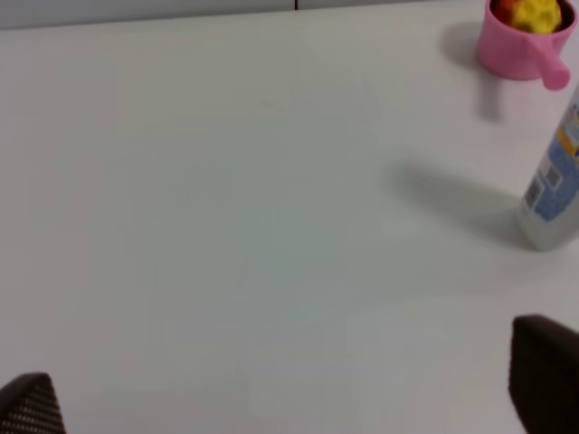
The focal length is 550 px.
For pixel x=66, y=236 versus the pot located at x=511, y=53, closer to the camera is pixel x=66, y=236.
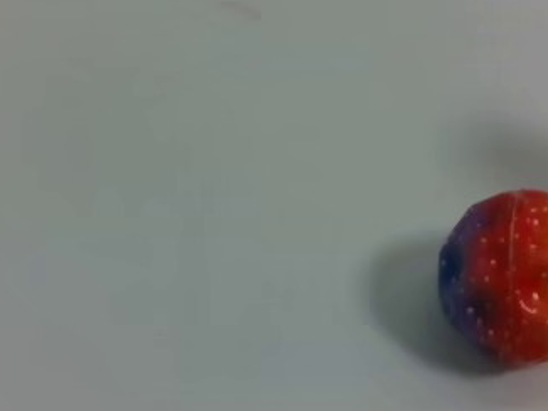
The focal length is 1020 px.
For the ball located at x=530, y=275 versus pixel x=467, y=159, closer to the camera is the ball located at x=530, y=275.
